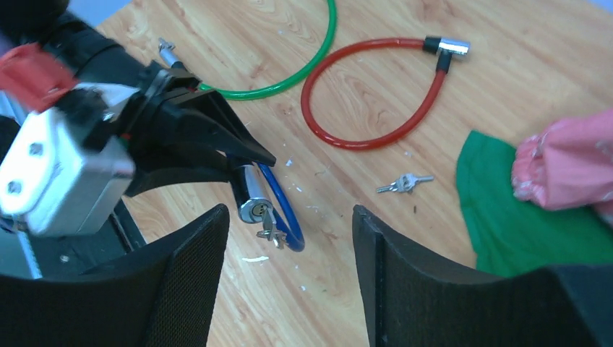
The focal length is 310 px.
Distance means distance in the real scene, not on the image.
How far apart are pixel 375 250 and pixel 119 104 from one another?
5.70 inches

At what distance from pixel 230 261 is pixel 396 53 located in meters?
0.382

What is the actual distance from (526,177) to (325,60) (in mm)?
309

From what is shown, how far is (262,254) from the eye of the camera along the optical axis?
401 mm

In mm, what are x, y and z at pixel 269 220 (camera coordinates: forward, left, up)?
(212, 23, -33)

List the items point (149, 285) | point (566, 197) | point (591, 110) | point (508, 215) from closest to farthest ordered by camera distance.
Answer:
point (149, 285)
point (566, 197)
point (508, 215)
point (591, 110)

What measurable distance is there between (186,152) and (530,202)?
385 millimetres

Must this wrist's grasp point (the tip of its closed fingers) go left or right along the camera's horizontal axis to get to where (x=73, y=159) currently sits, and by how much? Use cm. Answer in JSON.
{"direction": "left", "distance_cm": 8.2}

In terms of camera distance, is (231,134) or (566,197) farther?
(566,197)

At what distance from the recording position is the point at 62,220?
12.5 cm

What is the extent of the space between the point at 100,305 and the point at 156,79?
145 millimetres

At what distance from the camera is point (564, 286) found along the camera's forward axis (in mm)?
33

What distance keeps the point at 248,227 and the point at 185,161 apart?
0.690 feet

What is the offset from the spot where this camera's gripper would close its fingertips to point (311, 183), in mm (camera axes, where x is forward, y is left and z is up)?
(272, -16, 3)

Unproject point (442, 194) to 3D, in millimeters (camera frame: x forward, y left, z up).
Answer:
(389, -174, -29)

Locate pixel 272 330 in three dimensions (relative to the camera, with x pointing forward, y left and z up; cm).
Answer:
(36.9, 3.7, -19.0)

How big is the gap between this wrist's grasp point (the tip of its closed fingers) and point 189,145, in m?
0.129

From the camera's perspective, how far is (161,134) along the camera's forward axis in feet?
0.575

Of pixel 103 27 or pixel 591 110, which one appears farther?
pixel 103 27

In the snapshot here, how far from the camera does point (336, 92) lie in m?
0.461

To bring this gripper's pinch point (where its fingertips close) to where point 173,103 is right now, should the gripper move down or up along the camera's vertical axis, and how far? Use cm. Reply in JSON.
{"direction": "up", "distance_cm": 5.8}

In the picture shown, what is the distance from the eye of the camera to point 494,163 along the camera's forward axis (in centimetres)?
38.6

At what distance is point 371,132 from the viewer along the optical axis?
0.431 metres

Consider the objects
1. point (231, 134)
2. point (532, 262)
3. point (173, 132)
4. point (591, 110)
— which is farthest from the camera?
point (591, 110)

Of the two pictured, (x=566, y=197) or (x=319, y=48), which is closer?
(x=566, y=197)

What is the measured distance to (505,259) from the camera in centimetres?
34.7

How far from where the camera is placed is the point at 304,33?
507mm
